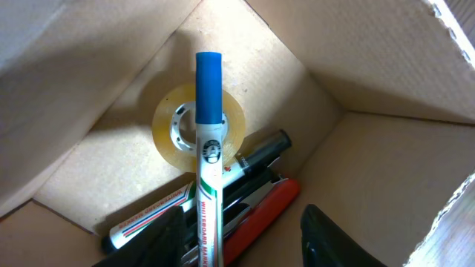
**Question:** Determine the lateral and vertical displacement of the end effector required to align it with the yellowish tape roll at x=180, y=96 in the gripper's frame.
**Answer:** Left 0.032 m, up 0.032 m

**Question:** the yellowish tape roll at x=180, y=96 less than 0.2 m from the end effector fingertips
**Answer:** Yes

